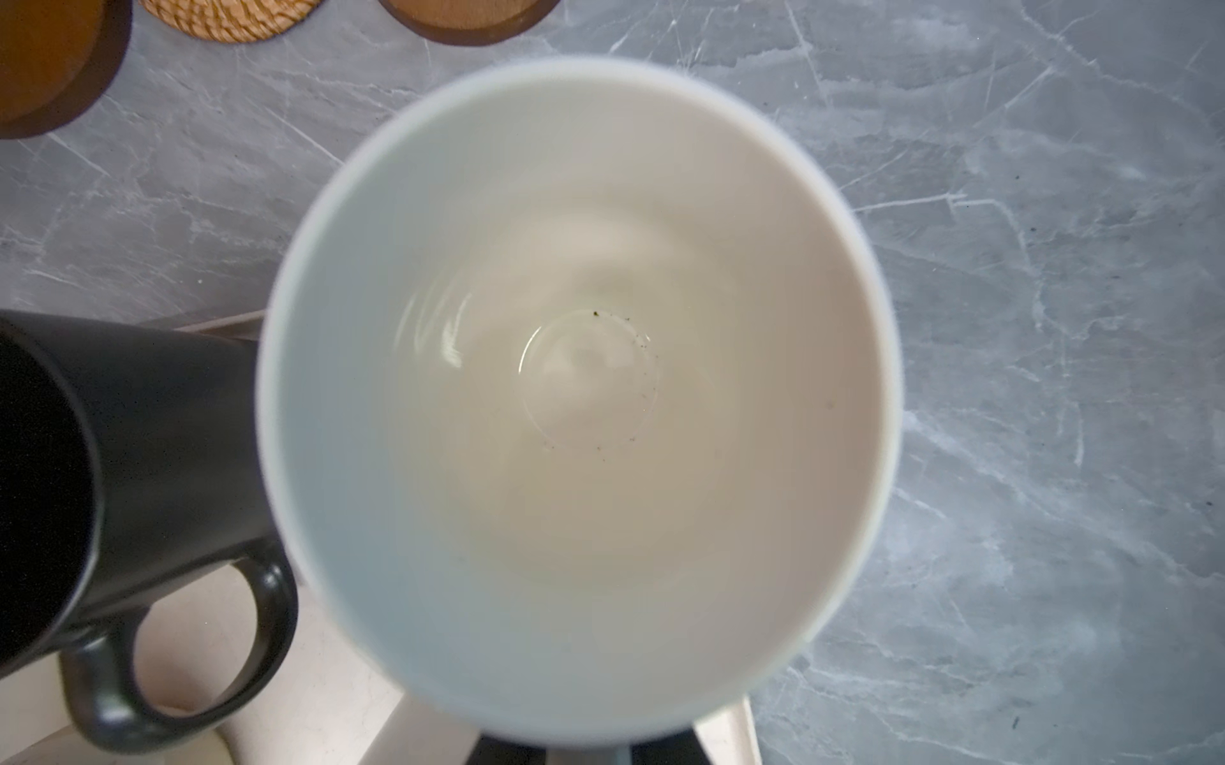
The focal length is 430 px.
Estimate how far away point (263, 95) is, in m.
0.201
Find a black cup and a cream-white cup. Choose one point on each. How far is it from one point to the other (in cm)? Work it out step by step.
Black cup: pixel (134, 503), depth ≈ 9.9 cm
Cream-white cup: pixel (580, 660), depth ≈ 6.6 cm
Difference in the image plane ≈ 10.6 cm
Depth difference = 9.9 − 6.6 = 3.3 cm
Total distance = √(difference in the image plane² + depth difference²) = √(10.6² + 3.3²) = 11.1 cm
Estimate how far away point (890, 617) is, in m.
0.193
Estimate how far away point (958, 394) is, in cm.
19.7
